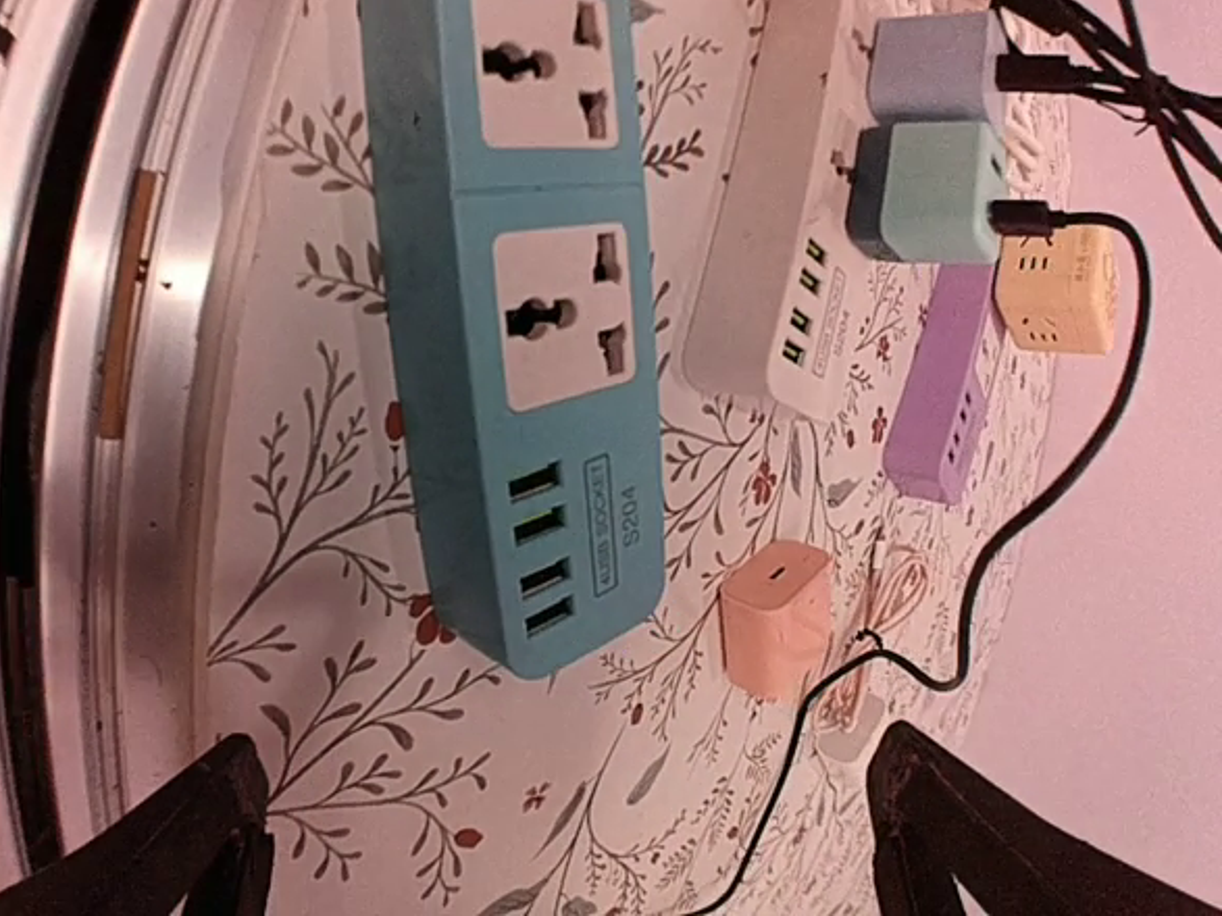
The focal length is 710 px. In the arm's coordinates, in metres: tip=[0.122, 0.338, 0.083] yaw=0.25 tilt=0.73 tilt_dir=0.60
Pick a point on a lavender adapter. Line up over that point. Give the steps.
Lavender adapter: pixel (942, 411)
Going straight down, the gripper lands at: (348, 603)
Error right in the image: about 0.274 m
Error up in the image: about 0.007 m
Image right, in the arm's axes = (cos(yaw), sin(yaw)) = (cos(0.25), sin(0.25)) = (0.969, 0.247)
Image up, in the arm's axes = (-sin(yaw), cos(yaw)) = (-0.247, 0.969)
Move = error right * image right + error up * image up = 0.274 * (0.969, 0.247) + 0.007 * (-0.247, 0.969) = (0.264, 0.074) m
Goal = tip + move = (0.122, 0.338) + (0.264, 0.074) = (0.386, 0.412) m
Length of the move = sqrt(0.264^2 + 0.074^2) = 0.274 m
Already lined up (within 0.02 m)? 0.274 >= 0.02, so no
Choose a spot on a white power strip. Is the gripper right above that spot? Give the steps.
White power strip: pixel (779, 296)
Going straight down, the gripper lands at: (348, 603)
Error right in the image: about 0.116 m
Error up in the image: about 0.063 m
Image right, in the arm's axes = (cos(yaw), sin(yaw)) = (cos(0.25), sin(0.25)) = (0.969, 0.247)
Image up, in the arm's axes = (-sin(yaw), cos(yaw)) = (-0.247, 0.969)
Move = error right * image right + error up * image up = 0.116 * (0.969, 0.247) + 0.063 * (-0.247, 0.969) = (0.097, 0.090) m
Goal = tip + move = (0.122, 0.338) + (0.097, 0.090) = (0.219, 0.428) m
Length of the move = sqrt(0.097^2 + 0.090^2) = 0.132 m
Lined up (within 0.02 m)? 0.132 >= 0.02, so no
